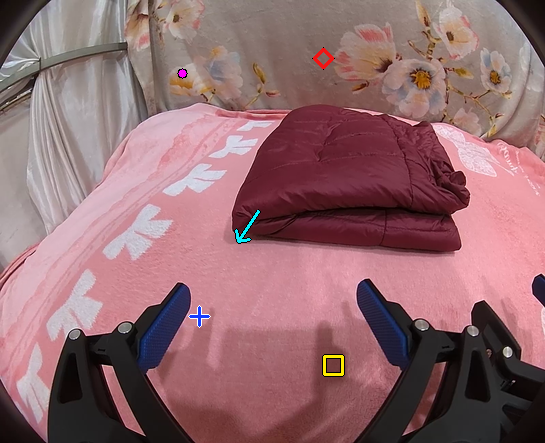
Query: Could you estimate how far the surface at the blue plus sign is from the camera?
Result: 0.148 metres
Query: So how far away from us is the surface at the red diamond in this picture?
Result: 0.412 metres
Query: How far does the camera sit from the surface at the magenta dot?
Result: 0.514 metres
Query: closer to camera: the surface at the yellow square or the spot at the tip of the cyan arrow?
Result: the surface at the yellow square
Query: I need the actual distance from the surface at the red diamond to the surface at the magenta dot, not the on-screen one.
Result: 0.441 metres
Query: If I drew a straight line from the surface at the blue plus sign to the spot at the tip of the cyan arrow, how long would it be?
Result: 0.090 metres
